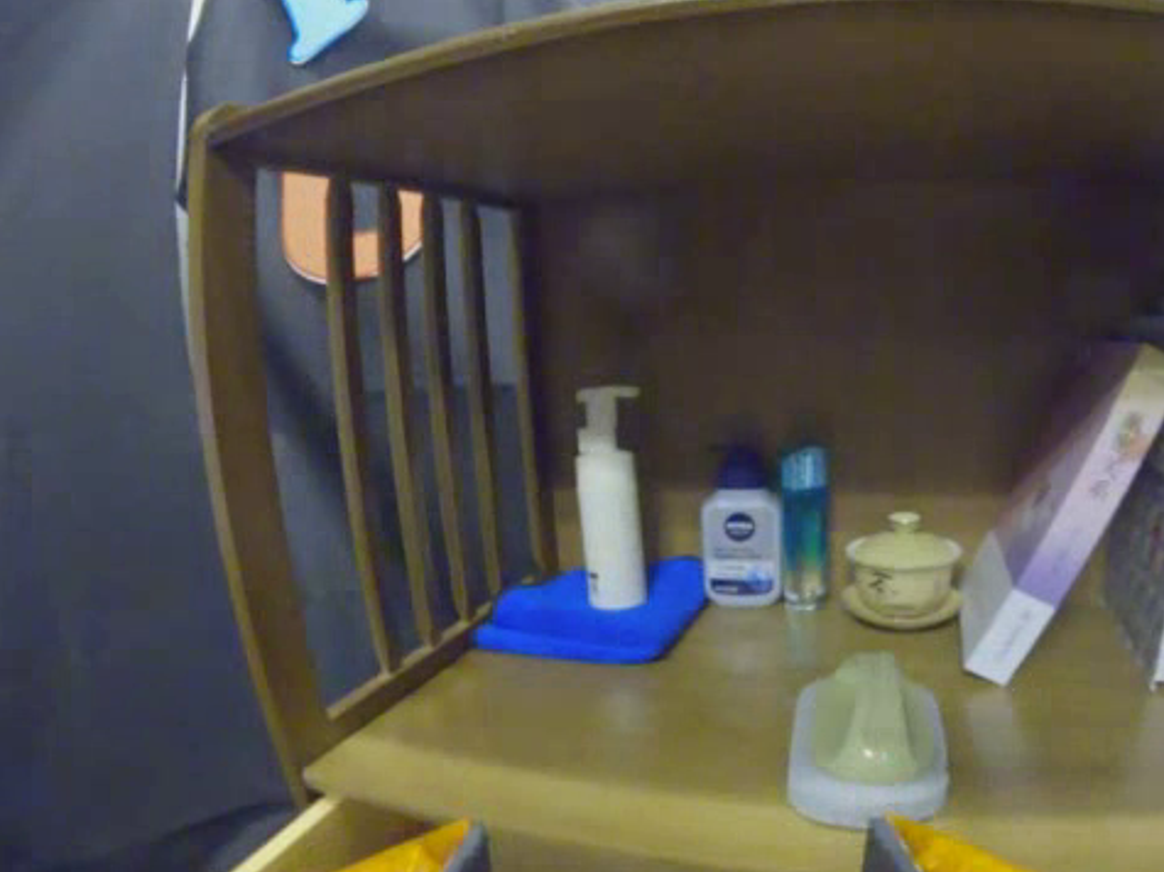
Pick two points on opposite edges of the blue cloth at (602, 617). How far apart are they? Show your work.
Actual size ≈ 16.4 cm
Endpoints: (475, 635), (701, 604)
Apparent size = sqrt((701 - 475)^2 + (635 - 604)^2) = 228 px
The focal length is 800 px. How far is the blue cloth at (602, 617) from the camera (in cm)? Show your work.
Distance from the camera = focal length * actual size / apparent size = 800 * 16.4 / 228 = 57.5 cm
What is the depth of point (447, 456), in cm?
51.6
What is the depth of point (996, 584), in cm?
48.5
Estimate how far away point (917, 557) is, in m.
0.531
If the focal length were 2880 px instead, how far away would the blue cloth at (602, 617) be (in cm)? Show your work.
Distance from the camera = focal length * actual size / apparent size = 2880 * 16.4 / 228 = 207.2 cm
